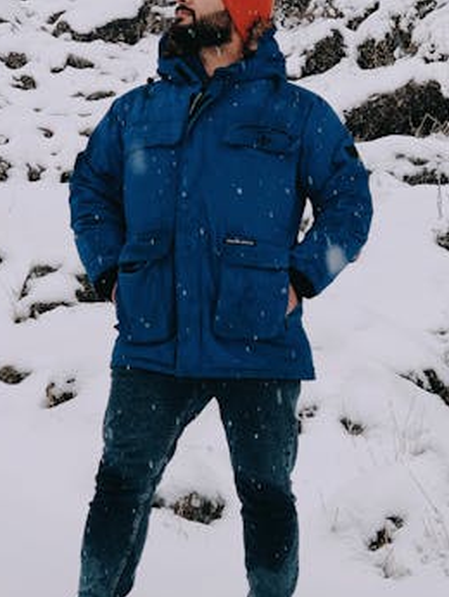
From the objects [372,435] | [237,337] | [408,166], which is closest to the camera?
[237,337]

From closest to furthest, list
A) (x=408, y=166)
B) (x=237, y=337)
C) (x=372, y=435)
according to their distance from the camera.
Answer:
(x=237, y=337) → (x=372, y=435) → (x=408, y=166)

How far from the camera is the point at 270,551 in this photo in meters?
2.43

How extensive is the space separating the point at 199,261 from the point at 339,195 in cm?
44

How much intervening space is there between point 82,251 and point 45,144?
205 inches

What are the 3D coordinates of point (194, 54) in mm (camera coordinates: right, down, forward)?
(-88, -708, 2581)

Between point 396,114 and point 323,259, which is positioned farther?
point 396,114

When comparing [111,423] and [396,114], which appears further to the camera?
[396,114]

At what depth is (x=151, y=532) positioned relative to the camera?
3276mm

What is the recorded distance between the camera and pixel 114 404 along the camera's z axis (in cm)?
243

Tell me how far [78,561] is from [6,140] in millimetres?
5177

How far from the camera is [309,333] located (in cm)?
462

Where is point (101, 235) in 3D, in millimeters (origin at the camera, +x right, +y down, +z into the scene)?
(-355, -180, 2539)

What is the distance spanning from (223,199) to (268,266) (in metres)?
0.22

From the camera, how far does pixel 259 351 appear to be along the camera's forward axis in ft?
7.68

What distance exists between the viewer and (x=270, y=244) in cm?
235

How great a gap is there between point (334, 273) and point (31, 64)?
7.69m

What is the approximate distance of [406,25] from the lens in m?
8.69

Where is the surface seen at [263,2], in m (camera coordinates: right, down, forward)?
(0.11, -0.86, 2.60)

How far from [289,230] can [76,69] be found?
747cm

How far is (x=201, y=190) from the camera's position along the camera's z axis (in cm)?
236

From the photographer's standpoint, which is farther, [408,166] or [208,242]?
[408,166]

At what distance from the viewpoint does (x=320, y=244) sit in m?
2.36
